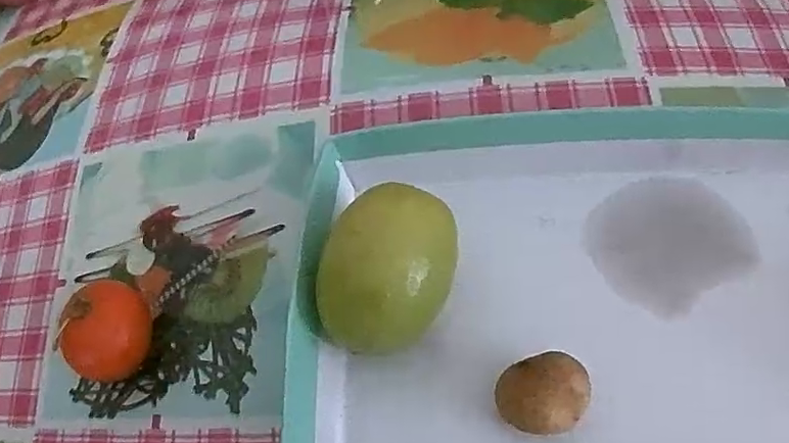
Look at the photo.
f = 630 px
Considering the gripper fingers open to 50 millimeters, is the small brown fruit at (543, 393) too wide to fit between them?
No

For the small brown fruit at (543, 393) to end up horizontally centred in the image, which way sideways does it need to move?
Left

